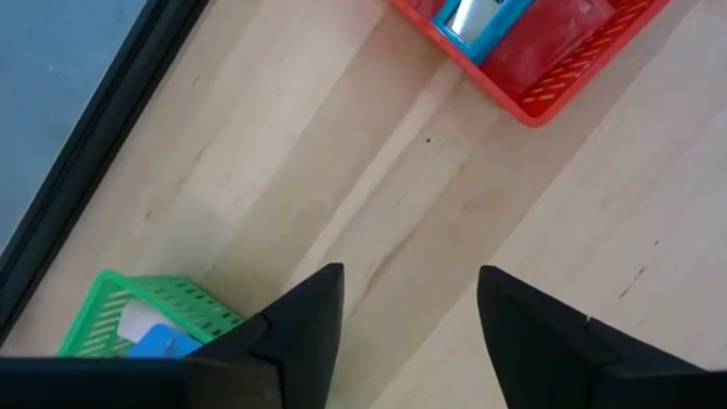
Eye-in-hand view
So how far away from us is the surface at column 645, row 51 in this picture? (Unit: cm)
22.1 cm

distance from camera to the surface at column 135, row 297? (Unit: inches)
9.0 in

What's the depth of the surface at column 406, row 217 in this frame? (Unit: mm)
248 mm

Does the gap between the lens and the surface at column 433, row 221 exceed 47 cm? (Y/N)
N

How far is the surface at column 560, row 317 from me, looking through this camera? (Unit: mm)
72 mm

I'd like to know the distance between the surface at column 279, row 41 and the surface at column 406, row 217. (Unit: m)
0.136 m

